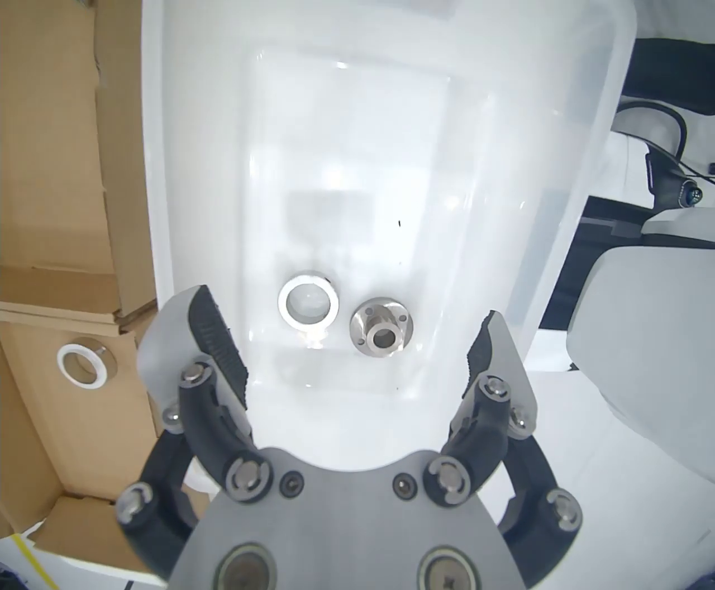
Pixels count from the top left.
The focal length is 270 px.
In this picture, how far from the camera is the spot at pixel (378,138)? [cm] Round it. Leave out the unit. 19
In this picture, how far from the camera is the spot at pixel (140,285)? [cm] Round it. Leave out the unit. 17
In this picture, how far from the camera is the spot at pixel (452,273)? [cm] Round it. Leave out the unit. 23
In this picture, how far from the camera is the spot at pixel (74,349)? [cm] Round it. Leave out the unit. 23
